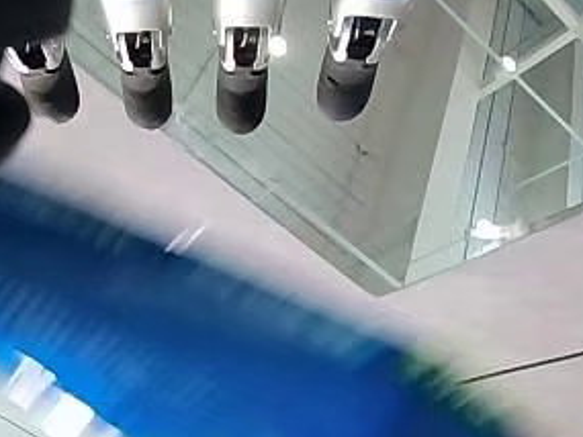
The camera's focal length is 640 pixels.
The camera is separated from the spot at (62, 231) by 15.6 cm.
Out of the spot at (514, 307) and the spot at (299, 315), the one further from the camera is the spot at (514, 307).
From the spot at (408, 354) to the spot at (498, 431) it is 3.4 cm.
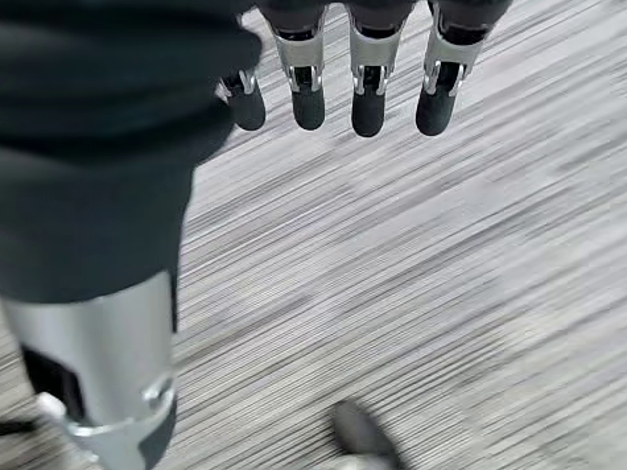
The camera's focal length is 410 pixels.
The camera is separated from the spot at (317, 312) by 58.8 cm.
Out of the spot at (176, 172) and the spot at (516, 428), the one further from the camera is the spot at (516, 428).
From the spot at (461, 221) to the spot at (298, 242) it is 23.5 cm.
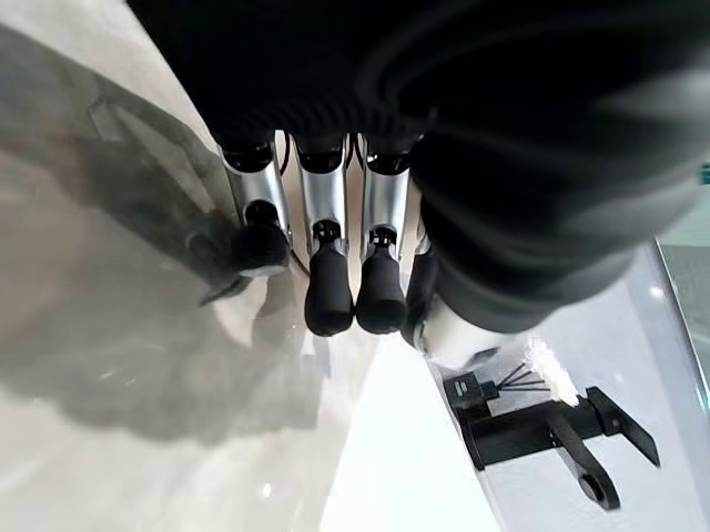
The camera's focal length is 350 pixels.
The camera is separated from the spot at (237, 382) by 12.2 cm.
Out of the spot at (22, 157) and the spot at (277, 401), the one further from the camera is the spot at (277, 401).
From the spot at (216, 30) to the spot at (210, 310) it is 8.4 cm.
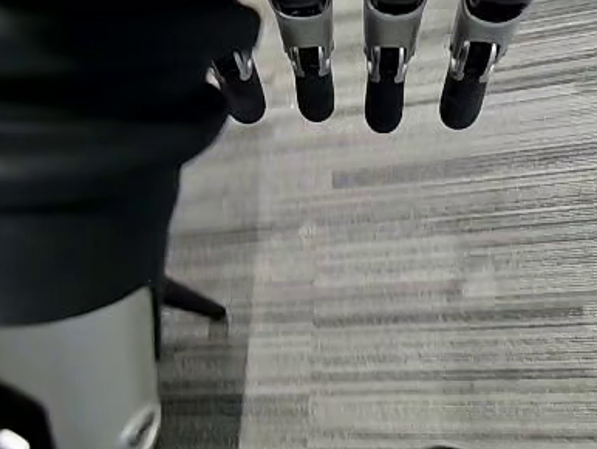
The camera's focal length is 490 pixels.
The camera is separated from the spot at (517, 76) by 66.1 cm.
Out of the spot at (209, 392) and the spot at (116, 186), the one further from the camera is the spot at (209, 392).
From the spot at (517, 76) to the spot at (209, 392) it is 59.7 cm.
